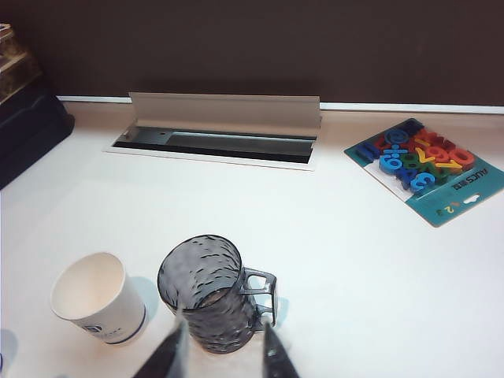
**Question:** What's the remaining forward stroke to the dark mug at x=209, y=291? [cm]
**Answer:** Around 21.7 centimeters to go.

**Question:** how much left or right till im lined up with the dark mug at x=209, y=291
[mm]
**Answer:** Close to 49 millimeters to the left.

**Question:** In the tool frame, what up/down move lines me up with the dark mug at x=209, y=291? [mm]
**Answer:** Shift 226 millimeters down.

